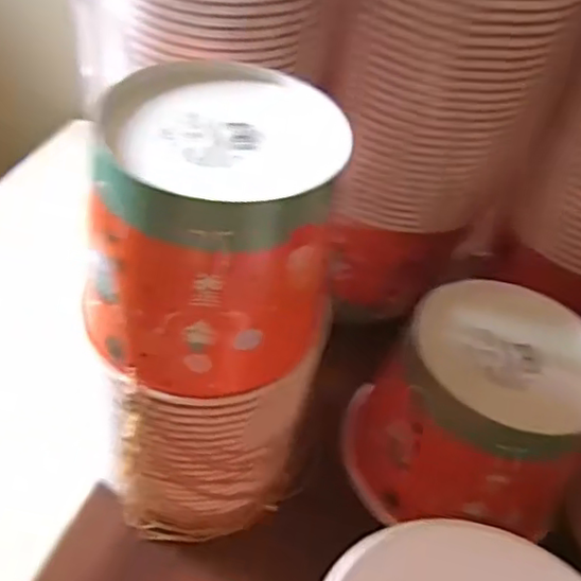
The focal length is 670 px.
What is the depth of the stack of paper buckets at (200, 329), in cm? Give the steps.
Edges: (225, 59), (188, 542)
True size ≈ 31.7 cm
Size in pixels = √((225 - 188)² + (542 - 59)²) = 484 px
Distance = focal length × true size / size in pixels = 670 × 31.7 / 484 = 43.9 cm
